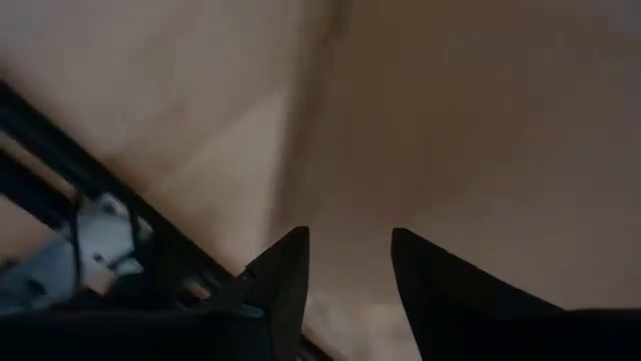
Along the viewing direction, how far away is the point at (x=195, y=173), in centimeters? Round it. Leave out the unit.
29
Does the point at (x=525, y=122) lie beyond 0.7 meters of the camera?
No
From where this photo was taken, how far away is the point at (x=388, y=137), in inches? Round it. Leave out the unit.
11
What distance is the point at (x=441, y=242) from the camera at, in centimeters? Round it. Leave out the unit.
35
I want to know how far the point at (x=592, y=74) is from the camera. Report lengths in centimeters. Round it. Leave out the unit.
26
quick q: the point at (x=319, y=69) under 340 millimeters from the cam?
Yes
